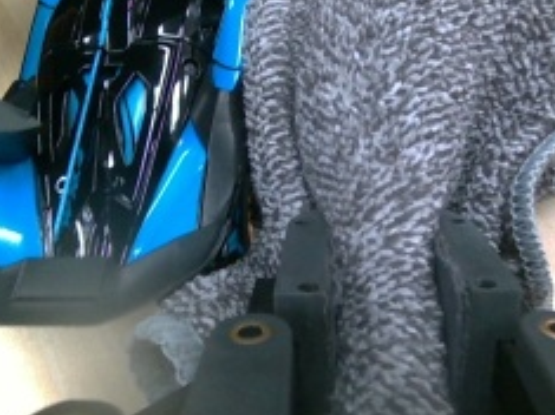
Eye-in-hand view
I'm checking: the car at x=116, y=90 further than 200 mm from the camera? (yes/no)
no
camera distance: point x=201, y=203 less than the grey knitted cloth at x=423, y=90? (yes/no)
no
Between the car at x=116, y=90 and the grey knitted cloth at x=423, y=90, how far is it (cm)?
7.0 cm
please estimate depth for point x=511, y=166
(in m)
0.085 m
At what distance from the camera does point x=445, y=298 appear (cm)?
7.0 cm
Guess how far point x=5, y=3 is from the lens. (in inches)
7.4 in
